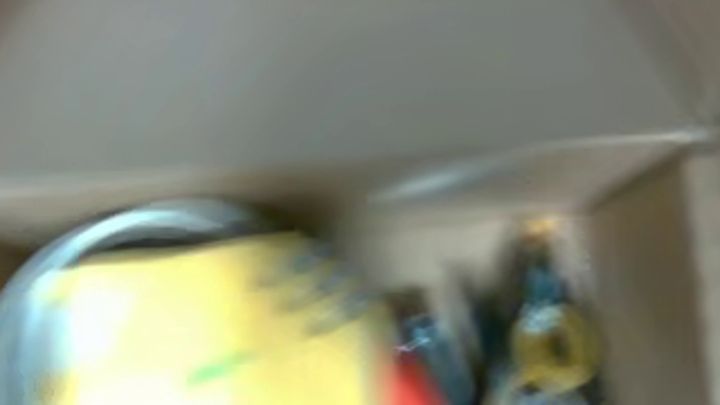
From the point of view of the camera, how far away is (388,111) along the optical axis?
179 millimetres

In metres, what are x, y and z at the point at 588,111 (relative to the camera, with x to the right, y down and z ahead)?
(0.052, -0.021, 0.169)

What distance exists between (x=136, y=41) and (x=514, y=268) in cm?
14.4

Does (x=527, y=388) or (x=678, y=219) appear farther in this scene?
(x=527, y=388)

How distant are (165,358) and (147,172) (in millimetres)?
43

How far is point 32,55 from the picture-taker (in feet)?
0.71

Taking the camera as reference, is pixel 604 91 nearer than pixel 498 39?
Yes

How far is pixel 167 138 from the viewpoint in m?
0.18

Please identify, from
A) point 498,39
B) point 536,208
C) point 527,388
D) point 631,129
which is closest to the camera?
point 631,129

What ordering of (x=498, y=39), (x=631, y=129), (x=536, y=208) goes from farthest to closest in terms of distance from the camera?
1. (x=536, y=208)
2. (x=498, y=39)
3. (x=631, y=129)

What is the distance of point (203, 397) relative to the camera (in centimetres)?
16.0

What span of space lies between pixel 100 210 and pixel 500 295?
0.14 metres

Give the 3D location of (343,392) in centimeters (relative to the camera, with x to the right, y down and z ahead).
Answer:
(-0.4, 4.2, 15.9)

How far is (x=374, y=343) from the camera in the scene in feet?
0.54

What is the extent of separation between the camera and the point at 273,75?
197 mm

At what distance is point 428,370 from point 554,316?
0.05 metres

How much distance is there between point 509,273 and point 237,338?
12.2cm

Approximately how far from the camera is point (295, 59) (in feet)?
0.66

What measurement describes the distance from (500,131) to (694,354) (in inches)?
2.85

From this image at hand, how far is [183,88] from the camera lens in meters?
0.20

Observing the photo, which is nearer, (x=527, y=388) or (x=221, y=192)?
(x=221, y=192)

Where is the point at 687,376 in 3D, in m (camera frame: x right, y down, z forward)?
(0.082, 0.043, 0.177)

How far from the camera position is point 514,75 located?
0.604 feet
